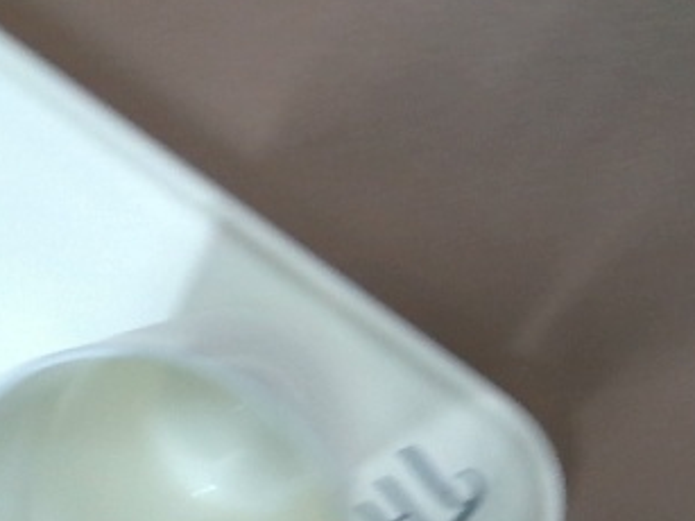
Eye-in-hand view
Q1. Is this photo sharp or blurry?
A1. Blurry

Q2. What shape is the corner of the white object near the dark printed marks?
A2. The corner is rounded.

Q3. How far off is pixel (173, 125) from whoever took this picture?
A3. ~21.8 centimetres

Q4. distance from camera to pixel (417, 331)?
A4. ~21.0 centimetres

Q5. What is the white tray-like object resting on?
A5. A brownish surface

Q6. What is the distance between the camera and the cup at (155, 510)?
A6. ~20.8 centimetres

